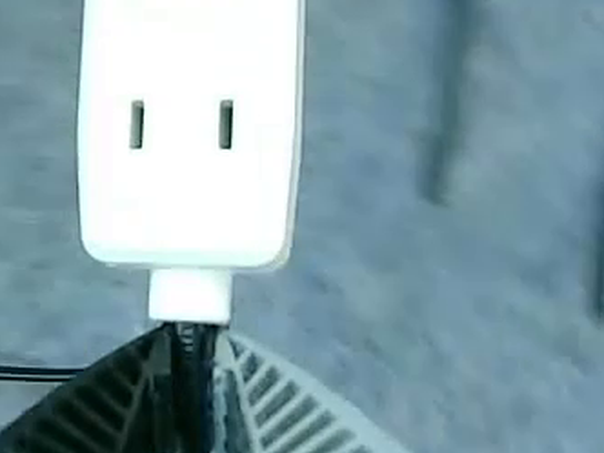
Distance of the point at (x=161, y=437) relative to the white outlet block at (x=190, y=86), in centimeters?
5.1

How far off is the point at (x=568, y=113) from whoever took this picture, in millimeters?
217

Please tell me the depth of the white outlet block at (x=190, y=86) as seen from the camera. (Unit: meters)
0.114

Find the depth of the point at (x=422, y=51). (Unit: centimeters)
21.4

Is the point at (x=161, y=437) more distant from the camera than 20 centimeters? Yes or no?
no

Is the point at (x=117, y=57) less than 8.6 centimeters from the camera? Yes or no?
no

